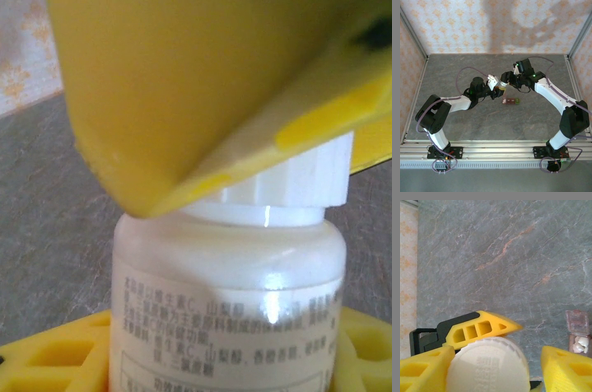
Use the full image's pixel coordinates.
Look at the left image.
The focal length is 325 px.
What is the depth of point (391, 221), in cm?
34.8
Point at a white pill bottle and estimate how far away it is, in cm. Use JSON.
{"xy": [225, 301], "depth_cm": 5.3}
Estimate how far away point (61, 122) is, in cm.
44.5
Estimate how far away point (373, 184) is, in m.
0.396
